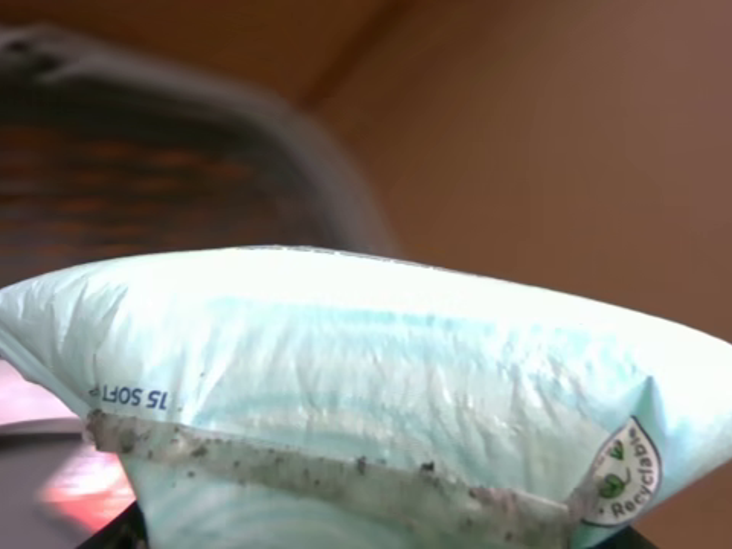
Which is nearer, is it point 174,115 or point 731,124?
point 174,115

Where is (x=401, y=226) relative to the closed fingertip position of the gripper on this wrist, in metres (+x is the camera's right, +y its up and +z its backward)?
(0.046, 0.096, -0.551)

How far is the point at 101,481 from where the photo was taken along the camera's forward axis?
1.155ft

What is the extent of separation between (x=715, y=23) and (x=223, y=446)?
1.759ft

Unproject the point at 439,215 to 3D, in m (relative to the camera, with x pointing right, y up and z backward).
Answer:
(0.091, 0.072, -0.611)

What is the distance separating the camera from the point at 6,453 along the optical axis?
0.327 metres

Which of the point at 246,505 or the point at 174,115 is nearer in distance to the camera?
the point at 246,505

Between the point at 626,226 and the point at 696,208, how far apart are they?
0.062m

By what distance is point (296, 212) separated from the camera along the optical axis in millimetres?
294

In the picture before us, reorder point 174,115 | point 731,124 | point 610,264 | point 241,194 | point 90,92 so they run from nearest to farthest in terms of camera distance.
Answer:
point 90,92
point 174,115
point 241,194
point 731,124
point 610,264

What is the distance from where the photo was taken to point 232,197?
0.294 metres

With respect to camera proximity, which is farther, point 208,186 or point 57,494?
point 57,494

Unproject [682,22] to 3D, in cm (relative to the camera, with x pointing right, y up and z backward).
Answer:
(28.3, 22.6, -43.5)

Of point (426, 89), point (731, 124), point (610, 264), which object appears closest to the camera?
point (731, 124)

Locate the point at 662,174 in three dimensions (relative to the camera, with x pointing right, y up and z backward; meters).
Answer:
(0.282, 0.095, -0.463)

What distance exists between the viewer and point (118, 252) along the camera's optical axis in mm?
300

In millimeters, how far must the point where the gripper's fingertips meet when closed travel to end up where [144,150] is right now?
201

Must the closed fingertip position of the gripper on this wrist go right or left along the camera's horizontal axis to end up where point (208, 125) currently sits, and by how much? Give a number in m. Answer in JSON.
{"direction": "left", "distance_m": 0.079}

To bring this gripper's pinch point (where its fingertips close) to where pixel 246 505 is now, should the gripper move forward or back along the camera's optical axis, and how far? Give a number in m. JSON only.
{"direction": "back", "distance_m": 0.029}

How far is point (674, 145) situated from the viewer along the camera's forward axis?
17.86 inches

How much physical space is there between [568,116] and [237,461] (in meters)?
0.527

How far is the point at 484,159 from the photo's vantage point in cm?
56.6

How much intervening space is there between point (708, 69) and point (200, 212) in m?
0.448

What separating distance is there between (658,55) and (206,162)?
42.5 cm

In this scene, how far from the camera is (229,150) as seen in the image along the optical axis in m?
0.267

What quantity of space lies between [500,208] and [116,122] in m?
0.435

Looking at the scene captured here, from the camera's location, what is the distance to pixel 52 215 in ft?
0.803
